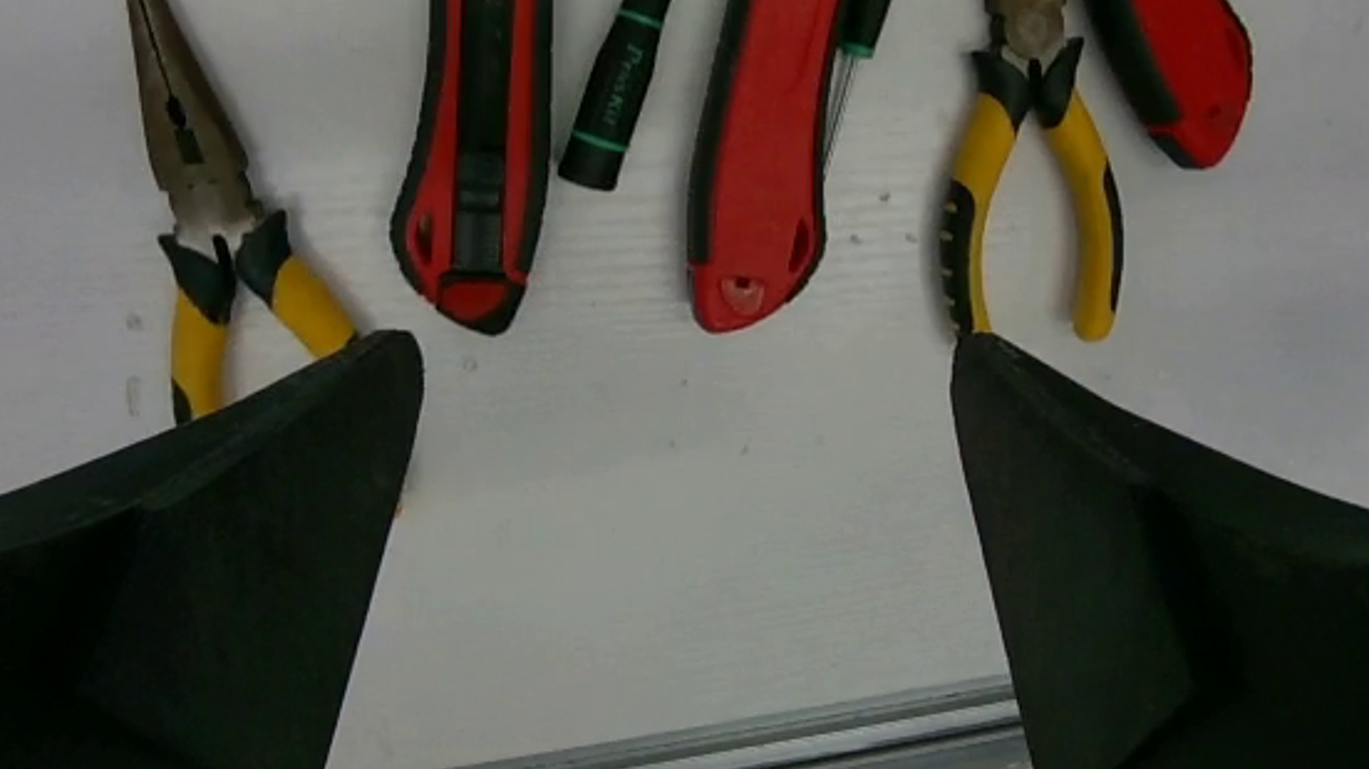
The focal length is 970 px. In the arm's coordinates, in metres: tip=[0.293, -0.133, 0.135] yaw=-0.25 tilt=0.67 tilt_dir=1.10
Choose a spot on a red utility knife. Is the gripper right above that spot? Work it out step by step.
Red utility knife: at (755, 204)
Spot straight below the gripper: (619, 195)
Offset right in the picture ≈ 0.035 m
Offset up in the picture ≈ 0.000 m
Picture right, in the arm's axes = (cos(yaw), sin(yaw)) = (cos(-0.25), sin(-0.25)) = (0.969, -0.247)
Picture up, in the arm's axes = (-sin(yaw), cos(yaw)) = (0.247, 0.969)
Move = offset right · picture right + offset up · picture up = 0.035 · (0.969, -0.247) + 0.000 · (0.247, 0.969) = (0.034, -0.009) m
Goal = tip + move = (0.293, -0.133) + (0.034, -0.009) = (0.327, -0.142) m
Length of the move = √(0.034² + (-0.009)²) = 0.035 m
Lined up (within 0.02 m)? 0.035 ≥ 0.02, so no
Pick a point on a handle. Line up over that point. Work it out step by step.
Handle: at (623, 70)
Spot straight below the gripper: (619, 195)
Offset right in the picture ≈ 0.001 m
Offset up in the picture ≈ 0.036 m
Picture right, in the arm's axes = (cos(yaw), sin(yaw)) = (cos(-0.25), sin(-0.25)) = (0.969, -0.247)
Picture up, in the arm's axes = (-sin(yaw), cos(yaw)) = (0.247, 0.969)
Move = offset right · picture right + offset up · picture up = 0.001 · (0.969, -0.247) + 0.036 · (0.247, 0.969) = (0.010, 0.035) m
Goal = tip + move = (0.293, -0.133) + (0.010, 0.035) = (0.303, -0.098) m
Length of the move = √(0.010² + 0.035²) = 0.036 m
Lined up before moving (within 0.02 m)? 0.036 ≥ 0.02, so no
